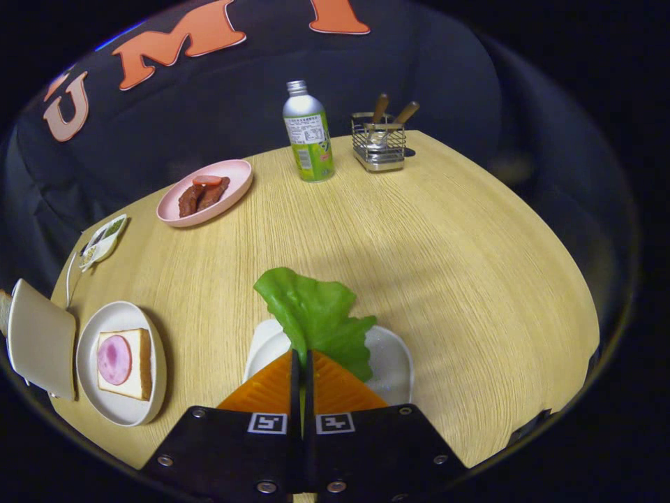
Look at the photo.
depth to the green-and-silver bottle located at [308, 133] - 28 centimetres
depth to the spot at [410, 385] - 15 centimetres
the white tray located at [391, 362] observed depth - 16 centimetres
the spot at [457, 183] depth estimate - 32 centimetres
